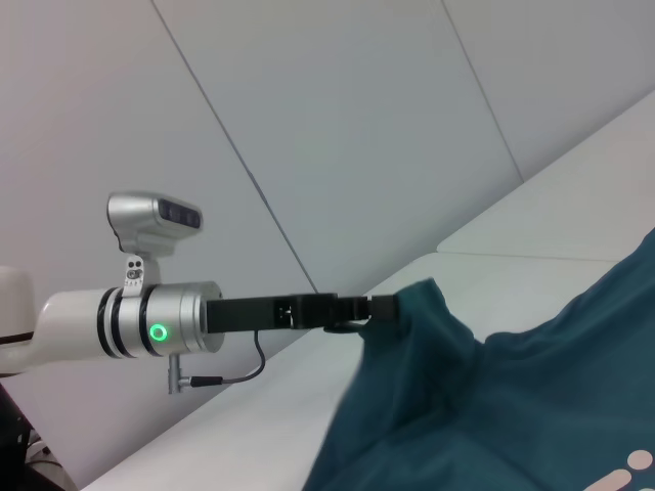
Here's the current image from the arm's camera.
Now determine: the surface at x=554, y=284 or the shirt @ x=513, y=399, which is farther from the camera? the surface at x=554, y=284
From the camera, how far is the surface at x=339, y=318? approx. 19.1 inches
What's the z-distance of the surface at x=153, y=286 from the camera? approx. 19.4 inches
